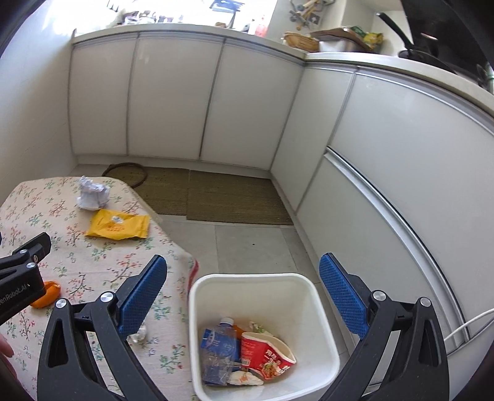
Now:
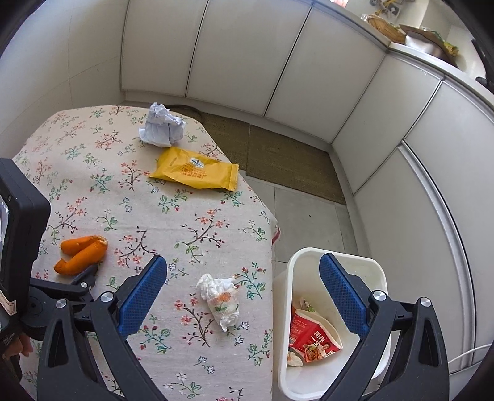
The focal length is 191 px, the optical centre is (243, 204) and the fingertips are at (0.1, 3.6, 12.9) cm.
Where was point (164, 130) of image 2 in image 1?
[93, 196]
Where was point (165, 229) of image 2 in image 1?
[97, 272]
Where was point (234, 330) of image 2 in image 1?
[147, 344]
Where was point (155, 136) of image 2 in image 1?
[87, 202]
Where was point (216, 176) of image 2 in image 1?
[131, 228]
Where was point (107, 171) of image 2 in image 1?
[57, 233]
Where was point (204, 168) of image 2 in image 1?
[123, 223]
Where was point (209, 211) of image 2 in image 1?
[127, 256]
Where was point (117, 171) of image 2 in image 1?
[64, 233]
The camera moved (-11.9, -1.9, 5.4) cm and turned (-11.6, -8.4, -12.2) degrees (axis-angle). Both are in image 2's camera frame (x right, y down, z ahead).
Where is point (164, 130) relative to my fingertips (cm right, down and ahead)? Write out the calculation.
Match in image 1: (93, 196)
Lens distortion: too large to triangulate
Depth by eye: about 28.0 cm
Right of the camera: about -13.0 cm
Down from the camera: about -12.2 cm
From the fingertips = (right, down, depth) - fingertips = (-13.0, -12.2, 28.0) - (0.1, 3.6, 12.9) = (-13.1, -15.8, 15.1) cm
If I closed now, would that point be between the fingertips? no
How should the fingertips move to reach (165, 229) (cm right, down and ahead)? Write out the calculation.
Match in image 1: (97, 272)
Lens distortion: too large to triangulate
Depth by eye: about 22.0 cm
Right of the camera: about -9.5 cm
Down from the camera: about 3.1 cm
From the fingertips = (right, down, depth) - fingertips = (-9.5, 3.1, 22.0) - (0.1, 3.6, 12.9) = (-9.6, -0.5, 9.1) cm
If I closed now, would that point be between the fingertips? no
